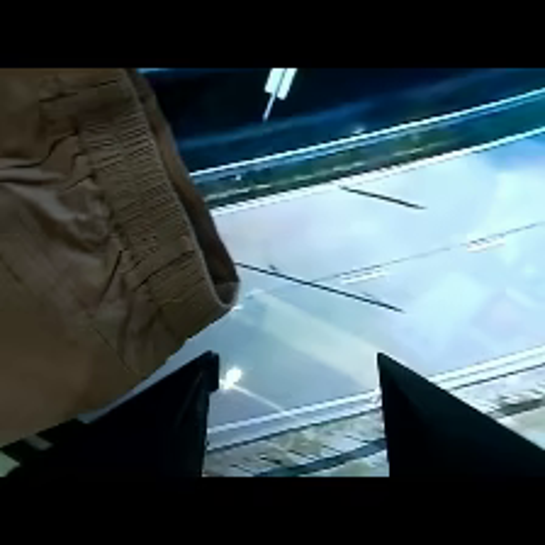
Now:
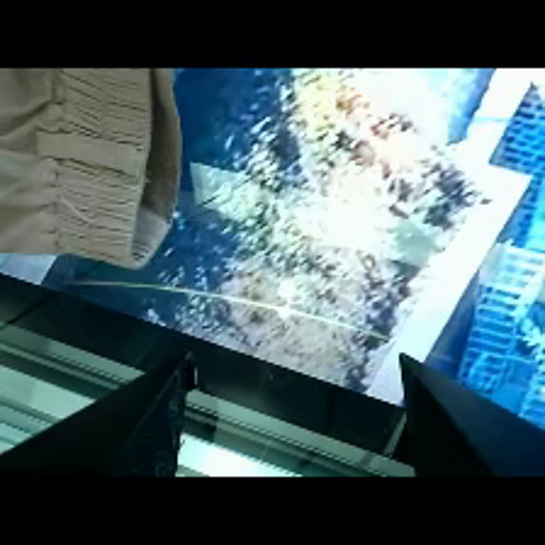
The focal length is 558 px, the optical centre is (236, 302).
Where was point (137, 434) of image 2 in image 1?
on the gripper
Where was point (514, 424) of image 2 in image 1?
on the gripper
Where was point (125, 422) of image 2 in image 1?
on the gripper
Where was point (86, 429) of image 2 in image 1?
on the gripper
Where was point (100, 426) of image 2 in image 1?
on the gripper
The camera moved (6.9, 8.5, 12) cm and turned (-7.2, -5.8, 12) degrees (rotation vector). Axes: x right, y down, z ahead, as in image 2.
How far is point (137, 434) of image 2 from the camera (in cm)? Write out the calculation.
In image 1: it moves with the camera, so can't triangulate
Depth ~ 12.0 cm
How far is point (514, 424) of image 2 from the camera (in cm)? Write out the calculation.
In image 1: it moves with the camera, so can't triangulate
Depth ~ 11.6 cm
